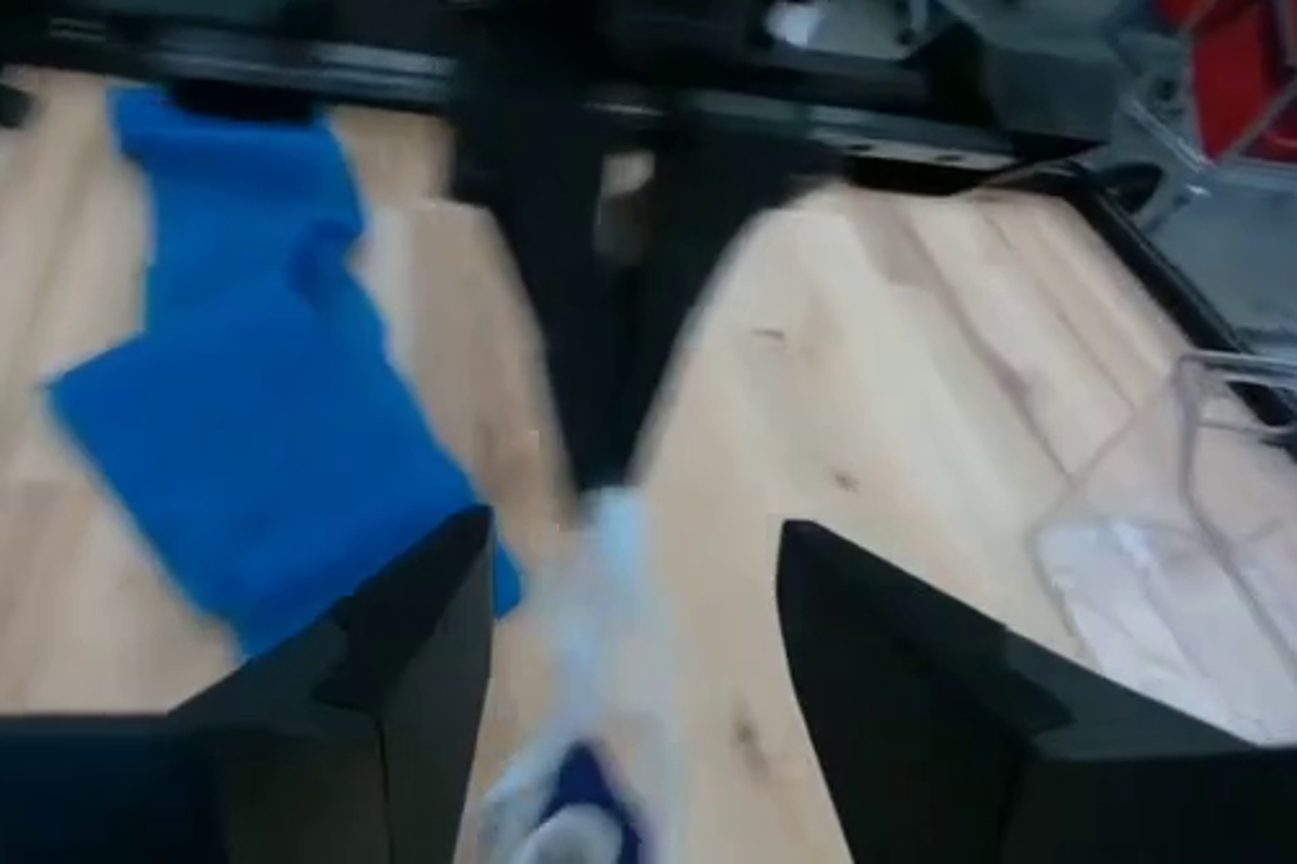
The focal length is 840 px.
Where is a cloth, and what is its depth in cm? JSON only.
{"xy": [246, 424], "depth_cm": 32.0}
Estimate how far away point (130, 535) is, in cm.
29.0
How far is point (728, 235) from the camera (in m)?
0.15
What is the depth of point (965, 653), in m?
0.07
